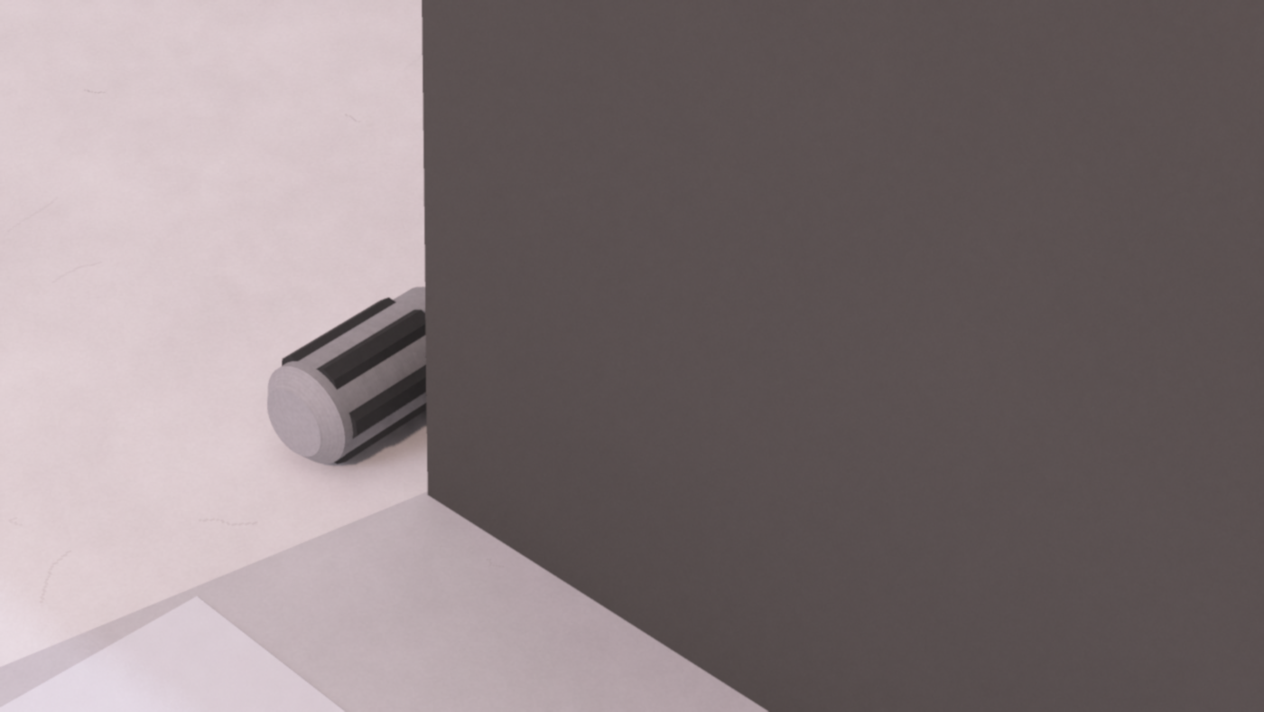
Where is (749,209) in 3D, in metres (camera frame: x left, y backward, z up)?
(-0.017, -0.359, 0.021)

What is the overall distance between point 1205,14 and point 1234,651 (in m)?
0.09

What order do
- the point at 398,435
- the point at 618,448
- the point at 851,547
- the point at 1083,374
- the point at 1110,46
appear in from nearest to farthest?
1. the point at 1110,46
2. the point at 1083,374
3. the point at 851,547
4. the point at 618,448
5. the point at 398,435

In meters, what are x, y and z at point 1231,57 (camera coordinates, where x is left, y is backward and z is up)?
(-0.069, -0.292, 0.035)

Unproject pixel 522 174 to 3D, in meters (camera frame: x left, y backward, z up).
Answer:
(0.017, -0.390, 0.028)

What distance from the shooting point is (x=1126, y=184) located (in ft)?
1.02

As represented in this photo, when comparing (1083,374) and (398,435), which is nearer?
(1083,374)

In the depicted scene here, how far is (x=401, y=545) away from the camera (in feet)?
1.43

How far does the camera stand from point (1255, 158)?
29.6 cm

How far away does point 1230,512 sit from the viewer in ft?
1.05

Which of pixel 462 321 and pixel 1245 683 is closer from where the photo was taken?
pixel 1245 683

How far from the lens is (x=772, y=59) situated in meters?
0.34

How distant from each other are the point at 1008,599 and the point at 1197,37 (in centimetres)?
9.5

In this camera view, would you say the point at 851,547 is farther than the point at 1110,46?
Yes

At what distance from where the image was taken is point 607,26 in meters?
0.36

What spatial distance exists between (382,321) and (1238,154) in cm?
20.0

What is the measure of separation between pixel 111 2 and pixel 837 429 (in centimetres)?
29.1

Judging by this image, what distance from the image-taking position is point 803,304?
35.9 cm

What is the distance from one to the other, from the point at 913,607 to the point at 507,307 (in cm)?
8.4

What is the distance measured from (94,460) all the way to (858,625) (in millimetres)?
152

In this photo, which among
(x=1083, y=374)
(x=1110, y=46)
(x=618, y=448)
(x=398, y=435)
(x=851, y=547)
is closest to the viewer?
(x=1110, y=46)

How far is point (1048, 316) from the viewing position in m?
0.33

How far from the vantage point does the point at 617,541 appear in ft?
1.36
